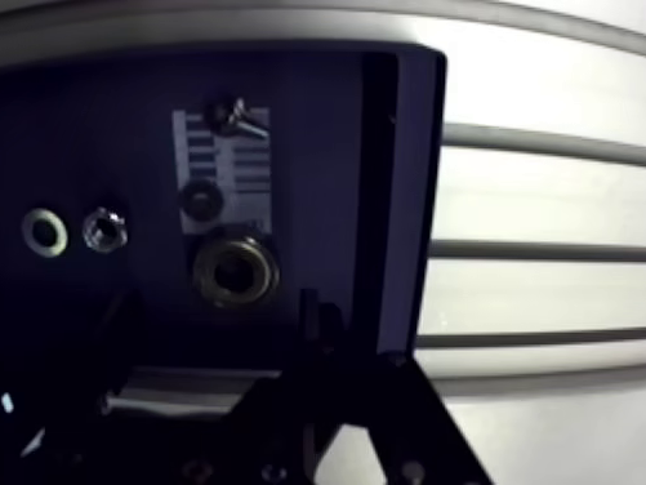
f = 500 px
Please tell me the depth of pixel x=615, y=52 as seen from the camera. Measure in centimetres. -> About 16.8 cm.
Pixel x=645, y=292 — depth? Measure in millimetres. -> Maybe 222 mm.
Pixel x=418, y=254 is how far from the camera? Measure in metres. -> Approximately 0.174 m.
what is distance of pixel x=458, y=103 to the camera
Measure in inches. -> It's 7.0 in away.
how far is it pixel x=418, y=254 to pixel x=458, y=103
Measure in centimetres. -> 6.0 cm
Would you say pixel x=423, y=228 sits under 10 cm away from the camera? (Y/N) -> N
